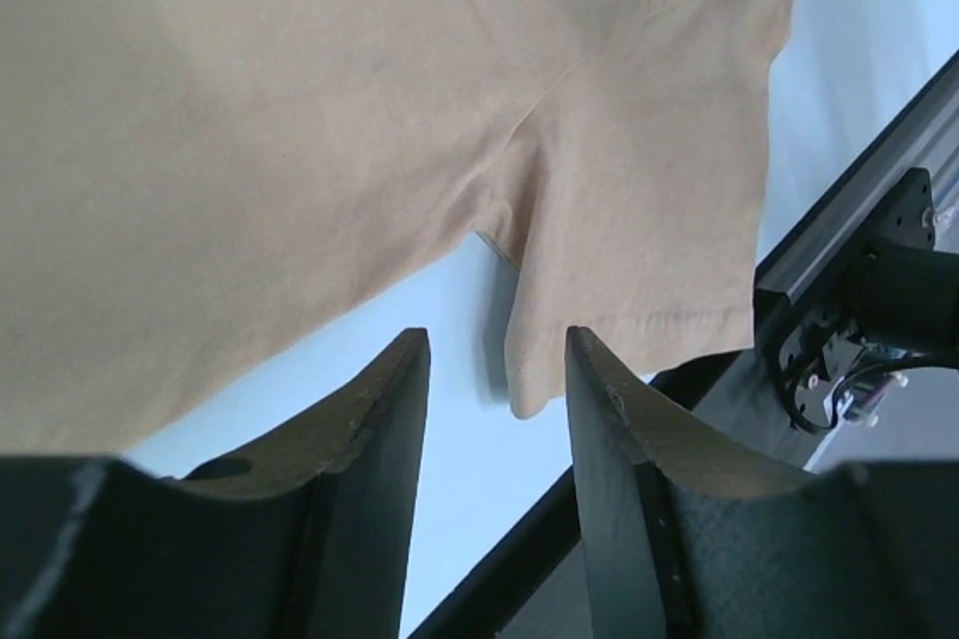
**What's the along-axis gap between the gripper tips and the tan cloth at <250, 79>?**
7.6 cm

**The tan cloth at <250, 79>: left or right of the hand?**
left

